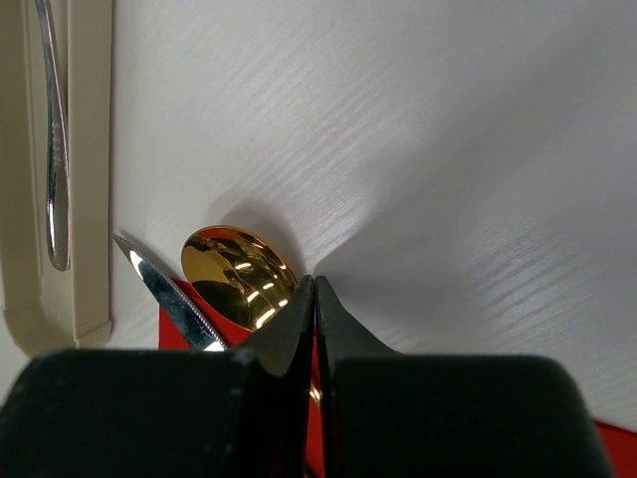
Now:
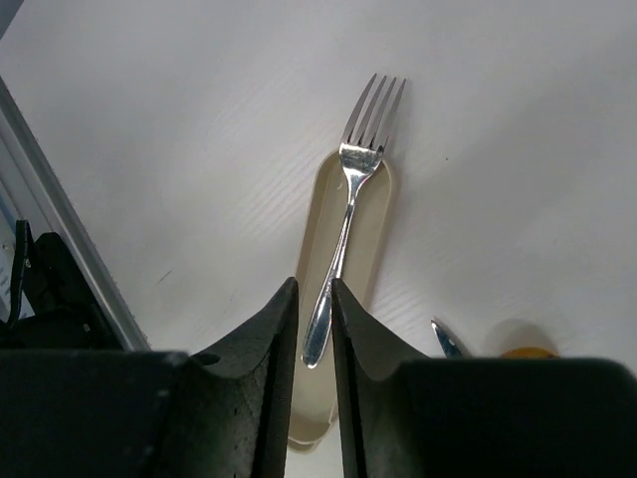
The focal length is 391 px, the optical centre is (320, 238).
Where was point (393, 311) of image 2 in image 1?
[145, 178]
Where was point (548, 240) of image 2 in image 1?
[328, 24]
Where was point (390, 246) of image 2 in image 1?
[124, 76]
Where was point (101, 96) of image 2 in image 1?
out of view
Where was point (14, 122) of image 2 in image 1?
out of view
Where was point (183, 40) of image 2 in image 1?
out of view
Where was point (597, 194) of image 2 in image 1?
out of view
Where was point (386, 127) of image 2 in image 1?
out of view
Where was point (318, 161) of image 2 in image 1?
out of view
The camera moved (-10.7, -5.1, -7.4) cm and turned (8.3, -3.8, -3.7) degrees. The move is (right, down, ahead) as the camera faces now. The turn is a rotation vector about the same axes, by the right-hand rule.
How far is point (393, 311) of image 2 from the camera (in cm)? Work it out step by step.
Same point in image 1: (145, 178)
Lens distortion: small
With the camera's turn undone = (145, 178) rotated by (-8.3, 3.8, 3.7) degrees = (180, 226)
Parallax in x = 180 - 393 = -213 px
Pixels from centre = 180 - 320 = -140 px
Depth = (focal length * move right - pixels from centre * move ahead) / parallax = (391 * (-10.7) - (-140) * (-7.4)) / (-213) = (-4183.7 - 1036) / (-213) = -5219.7 / (-213) = 24.5 cm
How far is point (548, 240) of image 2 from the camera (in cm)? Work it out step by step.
Same point in image 1: (328, 24)
Lens distortion: small
With the camera's turn undone = (328, 24) rotated by (-8.3, 3.8, 3.7) degrees = (364, 94)
Parallax in x = 364 - 548 = -184 px
Pixels from centre = 364 - 320 = 44 px
Depth = (focal length * move right - pixels from centre * move ahead) / parallax = (391 * (-10.7) - 44 * (-7.4)) / (-184) = (-4183.7 - (-325.6)) / (-184) = -3858.1 / (-184) = 21.0 cm
